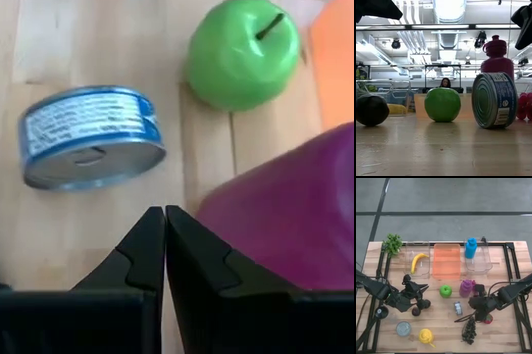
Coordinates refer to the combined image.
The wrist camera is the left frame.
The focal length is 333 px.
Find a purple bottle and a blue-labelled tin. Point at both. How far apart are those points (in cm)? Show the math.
Purple bottle: pixel (324, 211), depth ≈ 12.3 cm
Blue-labelled tin: pixel (90, 137), depth ≈ 16.1 cm
Gap in the image plane ≈ 9.8 cm
Depth gap = 16.1 − 12.3 = 3.8 cm
Straight-line distance = √(gap in the image plane² + depth gap²) = √(9.8² + 3.8²) = 10.5 cm
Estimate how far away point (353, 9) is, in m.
0.268
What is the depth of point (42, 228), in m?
0.226
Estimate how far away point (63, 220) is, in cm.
23.0
